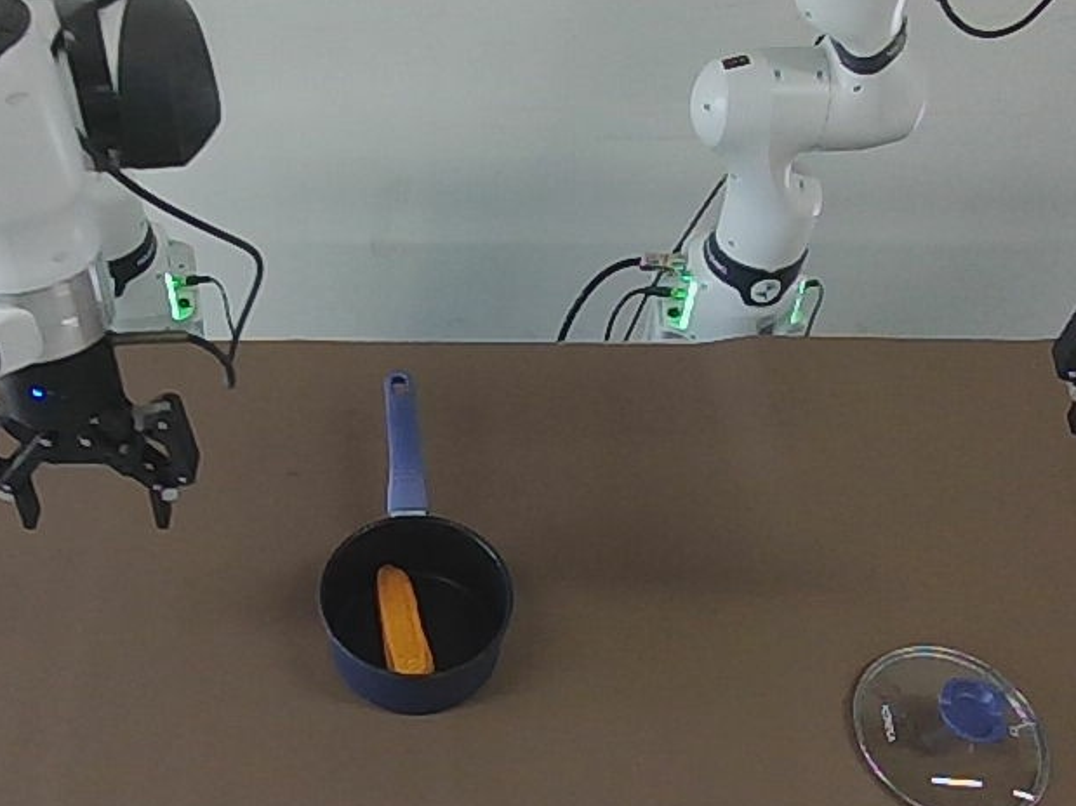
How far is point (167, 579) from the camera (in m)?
1.05
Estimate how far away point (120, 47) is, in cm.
58.6
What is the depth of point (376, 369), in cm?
122.3
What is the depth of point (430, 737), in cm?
94.9
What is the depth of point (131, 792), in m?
0.92
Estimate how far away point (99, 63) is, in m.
0.58
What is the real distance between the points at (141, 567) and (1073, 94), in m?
1.64
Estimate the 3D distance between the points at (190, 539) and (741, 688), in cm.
55.2
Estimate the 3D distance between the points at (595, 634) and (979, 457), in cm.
49.0
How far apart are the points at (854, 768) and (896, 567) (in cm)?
23.3
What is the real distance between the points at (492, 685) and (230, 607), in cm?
26.3
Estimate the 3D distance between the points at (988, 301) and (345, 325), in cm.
123.6
